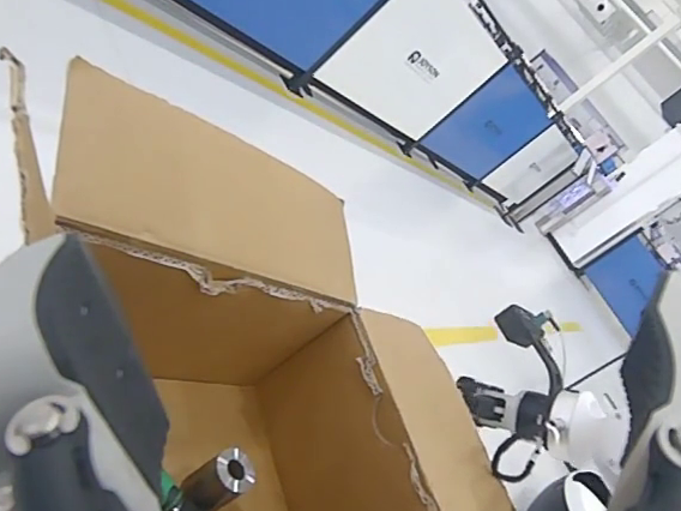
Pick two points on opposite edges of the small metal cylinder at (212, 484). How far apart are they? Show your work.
Real size ≈ 5.7 cm
Endpoints: (188, 501), (249, 461)
Size in the image = √((249 − 188)² + (501 − 461)²) = 73 px
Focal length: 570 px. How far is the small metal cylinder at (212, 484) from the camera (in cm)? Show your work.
Distance = focal length × real size / size in the image = 570 × 5.7 / 73 = 44.5 cm
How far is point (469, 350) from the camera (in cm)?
298.8
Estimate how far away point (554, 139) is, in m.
5.23
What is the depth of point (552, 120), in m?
4.90
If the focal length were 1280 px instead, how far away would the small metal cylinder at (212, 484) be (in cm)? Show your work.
Distance = focal length × real size / size in the image = 1280 × 5.7 / 73 = 99.9 cm
